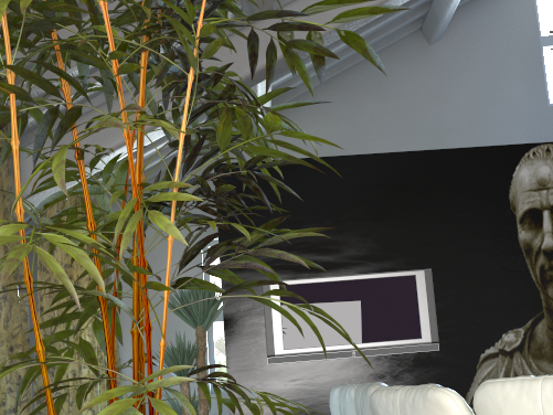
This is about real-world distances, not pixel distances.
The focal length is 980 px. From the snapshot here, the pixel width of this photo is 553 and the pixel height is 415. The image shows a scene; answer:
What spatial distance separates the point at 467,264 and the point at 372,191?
37.6 inches

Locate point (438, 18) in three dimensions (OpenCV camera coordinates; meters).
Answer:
(1.54, -1.79, 9.18)

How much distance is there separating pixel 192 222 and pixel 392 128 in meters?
7.71

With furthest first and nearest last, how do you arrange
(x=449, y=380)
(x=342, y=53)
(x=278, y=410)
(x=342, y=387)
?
(x=342, y=53)
(x=449, y=380)
(x=342, y=387)
(x=278, y=410)

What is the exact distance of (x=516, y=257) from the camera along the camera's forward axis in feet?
25.4

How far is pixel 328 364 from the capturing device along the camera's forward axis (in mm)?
7583

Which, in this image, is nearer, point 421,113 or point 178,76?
point 178,76

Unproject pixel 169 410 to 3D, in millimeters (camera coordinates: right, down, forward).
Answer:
(-186, 353, 1724)

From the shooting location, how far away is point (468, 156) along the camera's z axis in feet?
25.9

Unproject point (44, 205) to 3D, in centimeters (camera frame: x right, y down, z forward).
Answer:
(-57, 0, 246)

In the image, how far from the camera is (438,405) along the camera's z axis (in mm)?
2644

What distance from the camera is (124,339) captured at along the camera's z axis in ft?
30.4

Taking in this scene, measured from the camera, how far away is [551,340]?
25.1ft

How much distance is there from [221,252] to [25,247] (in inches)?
18.5

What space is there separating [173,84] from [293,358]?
18.2 ft

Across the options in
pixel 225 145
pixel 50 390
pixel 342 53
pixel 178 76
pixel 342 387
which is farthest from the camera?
pixel 342 53

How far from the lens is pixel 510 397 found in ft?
8.03

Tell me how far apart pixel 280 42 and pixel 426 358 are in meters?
5.88

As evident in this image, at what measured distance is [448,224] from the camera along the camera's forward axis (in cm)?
780

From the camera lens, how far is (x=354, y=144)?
963 cm

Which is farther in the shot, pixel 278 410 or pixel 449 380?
pixel 449 380

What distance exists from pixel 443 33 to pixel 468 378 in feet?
12.1

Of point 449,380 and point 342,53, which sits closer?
point 449,380
